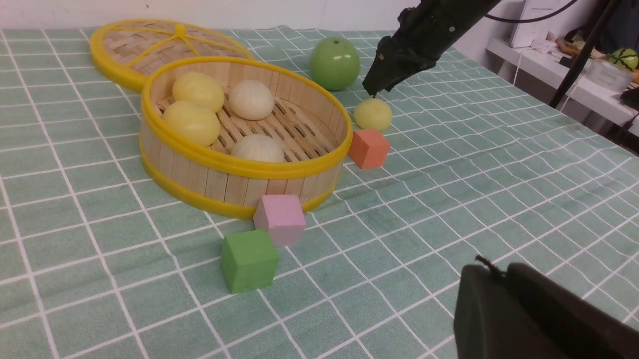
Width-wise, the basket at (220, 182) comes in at 0.197 m.
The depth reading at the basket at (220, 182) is 0.401 m.
